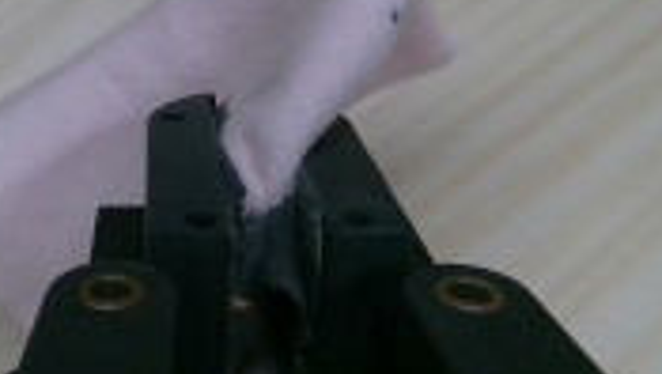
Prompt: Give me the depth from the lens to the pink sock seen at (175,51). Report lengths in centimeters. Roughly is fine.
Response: 14 centimeters from the camera.

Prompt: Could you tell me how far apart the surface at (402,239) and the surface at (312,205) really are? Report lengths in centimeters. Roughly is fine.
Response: approx 1 centimeter

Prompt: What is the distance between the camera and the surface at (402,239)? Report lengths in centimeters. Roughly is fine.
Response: About 8 centimeters from the camera.

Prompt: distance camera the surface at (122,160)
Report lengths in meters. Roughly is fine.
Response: 0.14 meters.

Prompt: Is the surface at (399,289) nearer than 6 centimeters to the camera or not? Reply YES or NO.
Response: NO

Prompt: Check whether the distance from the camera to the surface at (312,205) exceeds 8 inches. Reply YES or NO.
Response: NO

